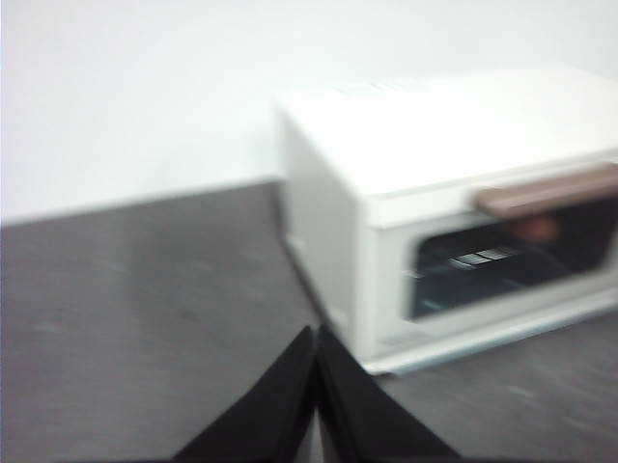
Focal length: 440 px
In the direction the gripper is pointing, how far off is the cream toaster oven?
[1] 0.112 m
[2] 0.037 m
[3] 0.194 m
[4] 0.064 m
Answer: 3
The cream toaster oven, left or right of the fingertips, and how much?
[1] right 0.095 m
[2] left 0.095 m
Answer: 1
